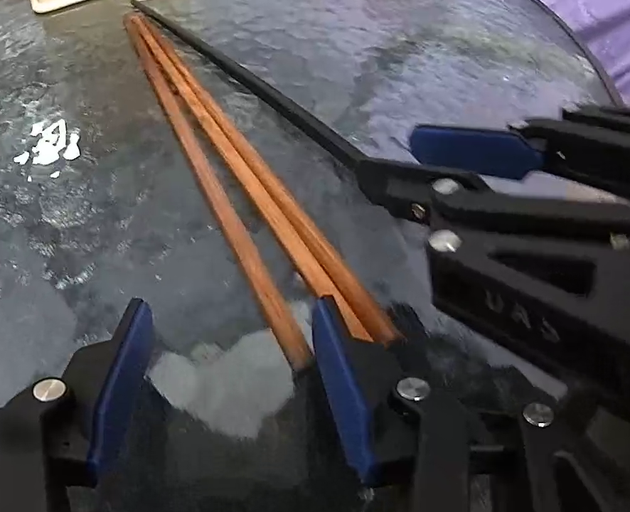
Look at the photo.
Please estimate how far the surface at (195,74) lies from the surface at (139,360). Measure in cm.
=> 16.4cm
Please determine whether the surface at (170,143) is closer to the camera than the surface at (13,422).
=> No
Roughly how far is the surface at (597,222) from the surface at (13,422) in the actual scene? Measure in cm.
=> 12.4cm
Depth comparison between the surface at (139,360) and the surface at (195,74): which is farther?
=> The surface at (195,74)
Depth to the surface at (143,78), please. Measure in cm.
=> 20.3cm
From the camera's point of view, which is nearer: the surface at (597,222) or the surface at (420,198)?
=> The surface at (597,222)
need distance the surface at (143,78) to the surface at (170,143)
Measure in cm.
=> 5.8cm
